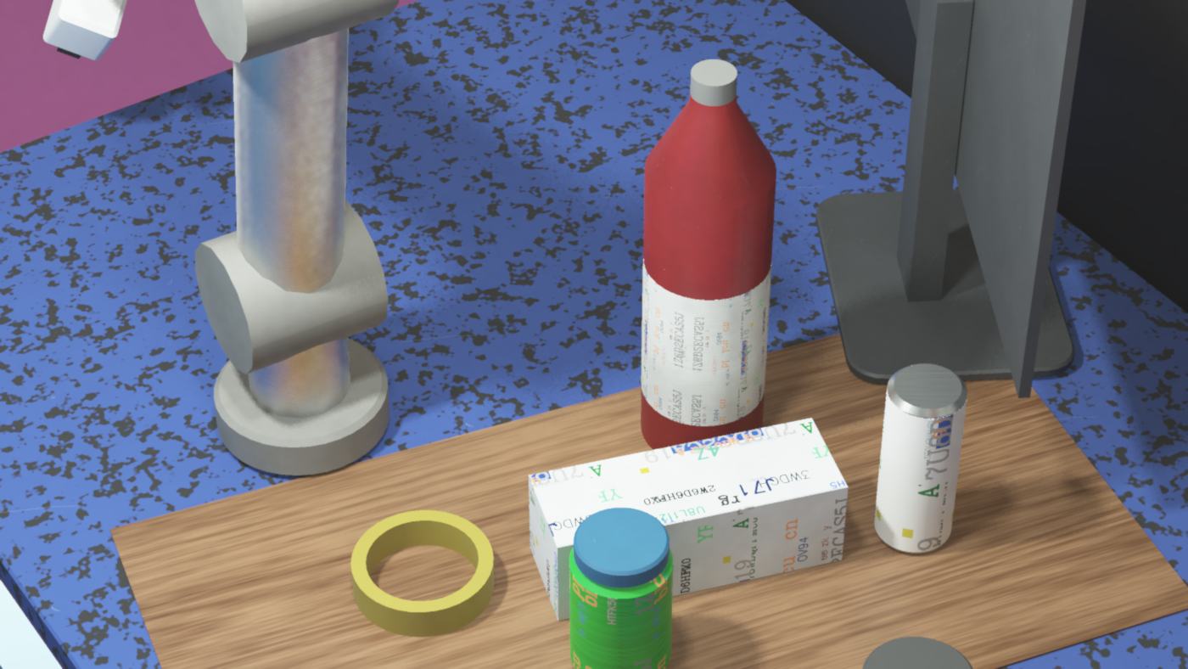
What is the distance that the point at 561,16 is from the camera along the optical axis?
93.22 inches

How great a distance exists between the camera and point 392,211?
216.1 centimetres

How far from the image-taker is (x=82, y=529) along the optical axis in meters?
1.89

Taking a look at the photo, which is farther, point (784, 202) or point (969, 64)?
point (784, 202)

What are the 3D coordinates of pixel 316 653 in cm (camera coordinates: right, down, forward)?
(-18.3, 21.1, 180.1)

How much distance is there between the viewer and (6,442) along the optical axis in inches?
77.10

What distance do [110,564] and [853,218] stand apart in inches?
25.48

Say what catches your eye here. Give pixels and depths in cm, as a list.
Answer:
- jar (620, 592): 171.3 cm

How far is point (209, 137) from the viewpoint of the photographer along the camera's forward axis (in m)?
2.23

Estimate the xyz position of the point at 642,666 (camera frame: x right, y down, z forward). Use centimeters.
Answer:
(3.1, 21.4, 175.8)

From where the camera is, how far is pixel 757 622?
182.2 cm

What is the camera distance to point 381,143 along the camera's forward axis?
2.23m

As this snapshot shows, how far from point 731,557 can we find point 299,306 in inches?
13.26

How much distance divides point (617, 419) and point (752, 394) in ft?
0.38

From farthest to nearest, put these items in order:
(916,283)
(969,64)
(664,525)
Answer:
(916,283), (969,64), (664,525)

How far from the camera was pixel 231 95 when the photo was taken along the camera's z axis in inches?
89.74

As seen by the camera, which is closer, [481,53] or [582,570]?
[582,570]

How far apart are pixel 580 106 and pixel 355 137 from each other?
19.0 centimetres
